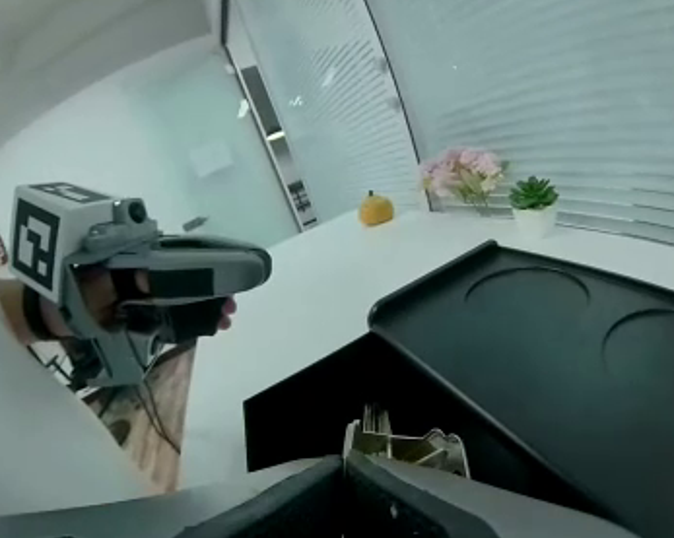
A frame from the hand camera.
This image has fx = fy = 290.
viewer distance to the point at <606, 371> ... 10.1 cm.
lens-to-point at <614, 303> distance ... 13.4 cm.
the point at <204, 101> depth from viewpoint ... 216.3 cm.
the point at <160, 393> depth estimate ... 195.0 cm.
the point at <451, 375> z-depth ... 13.7 cm.
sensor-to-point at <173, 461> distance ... 125.1 cm.
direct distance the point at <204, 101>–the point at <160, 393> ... 233.5 cm.
